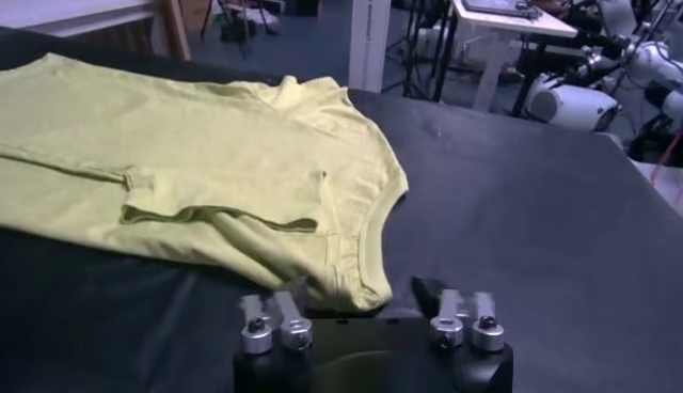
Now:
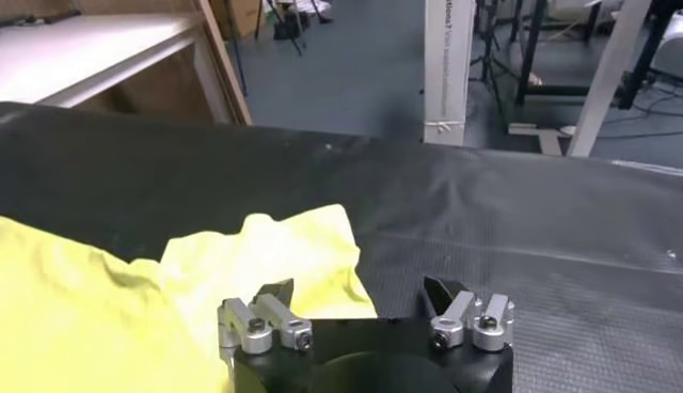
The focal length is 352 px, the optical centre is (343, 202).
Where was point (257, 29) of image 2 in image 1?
[204, 28]
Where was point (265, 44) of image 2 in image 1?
[211, 43]
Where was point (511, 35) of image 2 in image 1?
[431, 72]
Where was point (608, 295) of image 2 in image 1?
[404, 143]
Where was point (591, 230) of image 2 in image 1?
[407, 124]
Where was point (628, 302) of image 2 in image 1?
[411, 146]
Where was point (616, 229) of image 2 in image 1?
[419, 124]
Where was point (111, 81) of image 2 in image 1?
[74, 30]
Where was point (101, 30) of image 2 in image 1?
out of view
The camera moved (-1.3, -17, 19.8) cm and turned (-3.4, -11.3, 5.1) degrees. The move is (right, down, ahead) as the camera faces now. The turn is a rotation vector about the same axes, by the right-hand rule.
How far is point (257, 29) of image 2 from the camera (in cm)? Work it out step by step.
Same point in image 1: (204, 28)
Lens distortion: small
With the camera's turn undone = (204, 28) rotated by (3.4, 11.3, -5.1) degrees = (261, 22)
Shift in y = 22 - 29 = -7 px, too small to triangulate
Depth by eye: about 363.5 cm
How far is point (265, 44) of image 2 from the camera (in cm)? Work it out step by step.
Same point in image 1: (211, 43)
Lens distortion: small
With the camera's turn undone = (211, 43) rotated by (3.4, 11.3, -5.1) degrees = (269, 36)
Shift in y = 36 - 44 = -8 px, too small to triangulate
Depth by eye: about 337.8 cm
